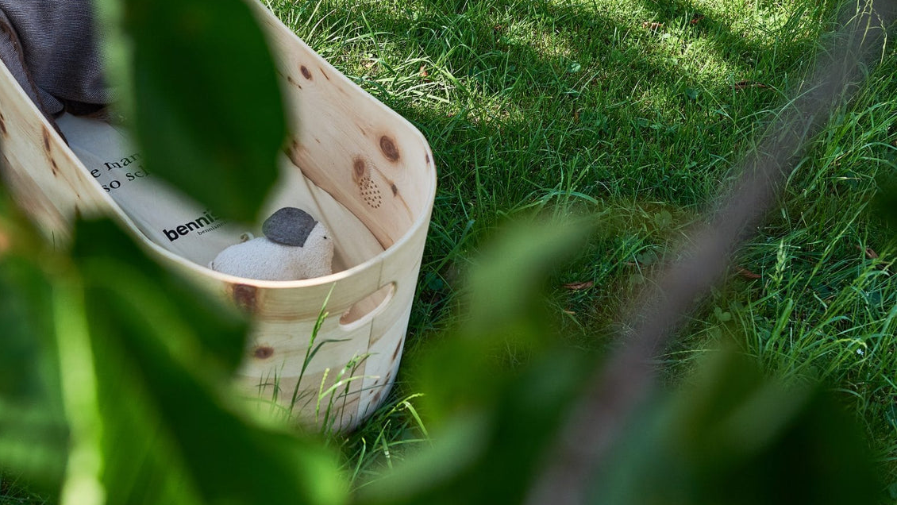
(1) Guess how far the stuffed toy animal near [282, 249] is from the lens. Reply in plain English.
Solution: The image puts the stuffed toy animal near [282, 249] at a depth of 1.85m.
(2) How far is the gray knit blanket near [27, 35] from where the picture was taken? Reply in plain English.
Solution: Along the camera's viewing axis, the gray knit blanket near [27, 35] is 2.06m out.
